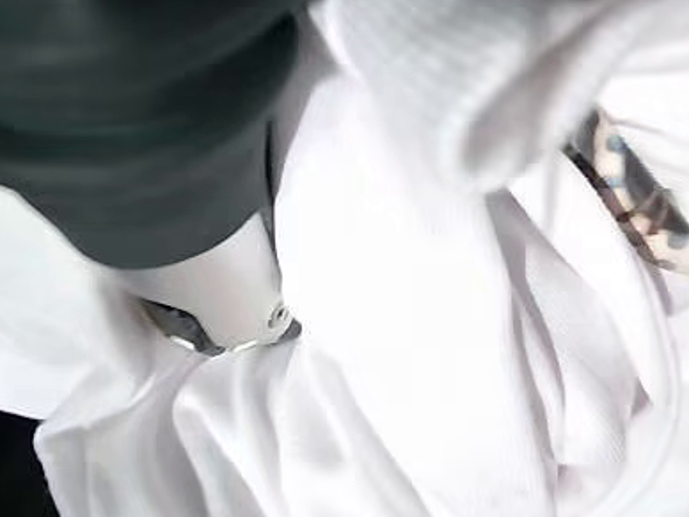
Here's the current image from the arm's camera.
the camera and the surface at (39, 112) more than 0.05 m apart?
Yes
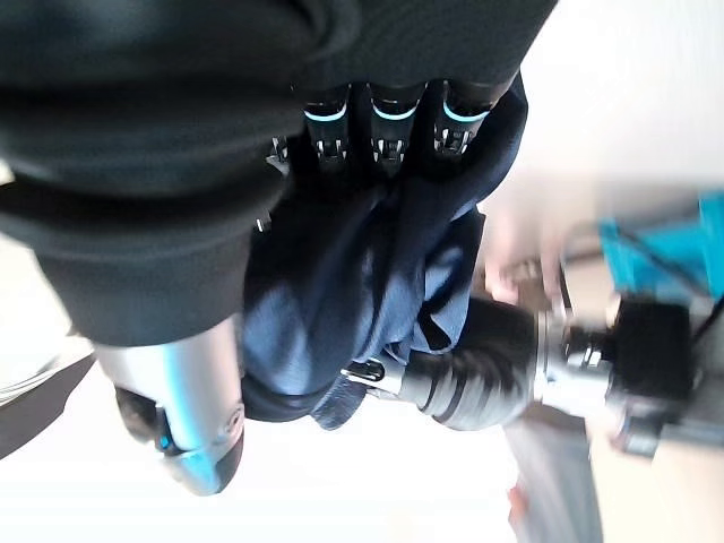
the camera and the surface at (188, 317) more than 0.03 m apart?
Yes
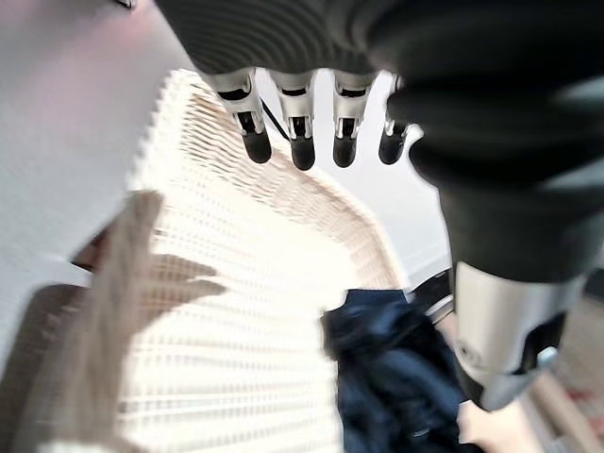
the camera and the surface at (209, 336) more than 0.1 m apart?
Yes
